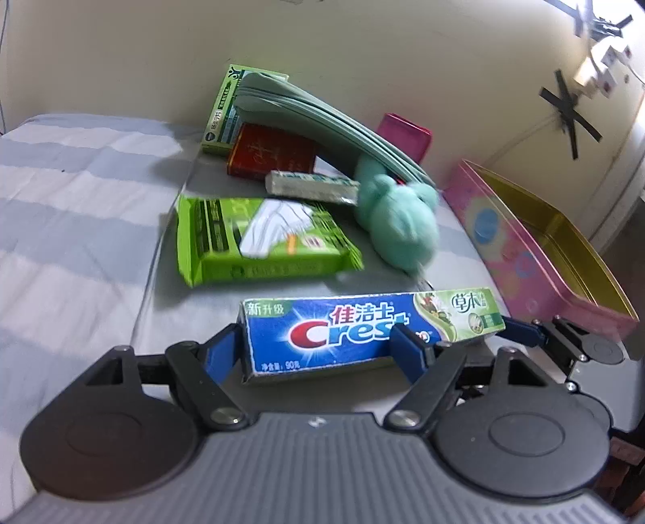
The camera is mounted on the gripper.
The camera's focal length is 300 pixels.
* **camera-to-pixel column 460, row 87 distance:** 34.7 cm
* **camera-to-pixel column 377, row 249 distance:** 25.5 cm
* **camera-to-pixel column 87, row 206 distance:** 20.2 cm
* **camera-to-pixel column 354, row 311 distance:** 14.5 cm
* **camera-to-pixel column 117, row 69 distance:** 29.3 cm
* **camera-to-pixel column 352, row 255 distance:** 21.8 cm
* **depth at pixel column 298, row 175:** 24.7 cm
